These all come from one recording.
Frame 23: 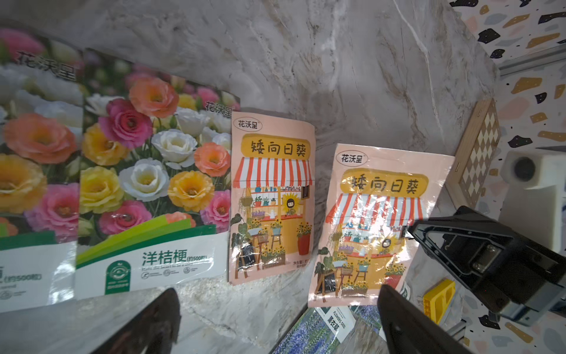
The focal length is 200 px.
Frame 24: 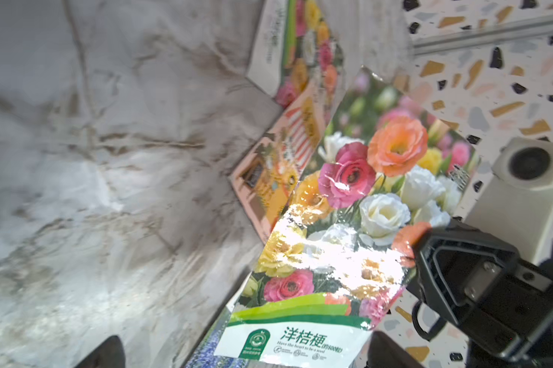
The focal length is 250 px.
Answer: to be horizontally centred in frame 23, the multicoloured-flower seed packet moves right.
